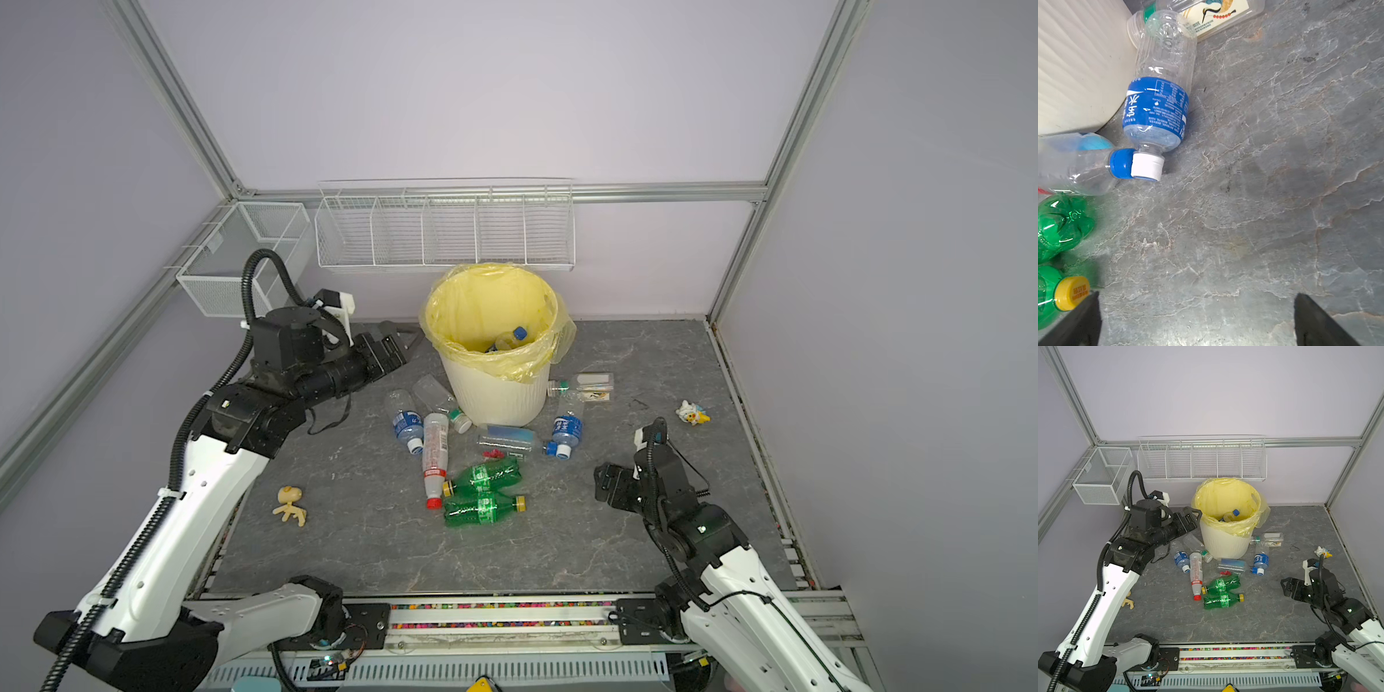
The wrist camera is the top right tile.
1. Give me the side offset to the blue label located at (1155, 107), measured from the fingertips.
3.6 cm to the left
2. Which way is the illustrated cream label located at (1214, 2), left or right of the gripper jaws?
right
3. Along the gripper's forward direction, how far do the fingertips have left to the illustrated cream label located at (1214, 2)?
about 21.3 cm
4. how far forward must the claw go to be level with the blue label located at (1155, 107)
about 15.3 cm
